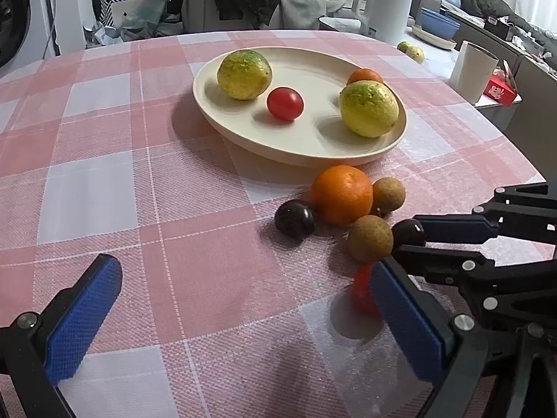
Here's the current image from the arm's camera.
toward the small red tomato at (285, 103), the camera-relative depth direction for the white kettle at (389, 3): closer
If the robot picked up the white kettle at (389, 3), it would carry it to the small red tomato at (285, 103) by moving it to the left in the frame.
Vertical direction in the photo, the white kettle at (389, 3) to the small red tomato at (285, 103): down.
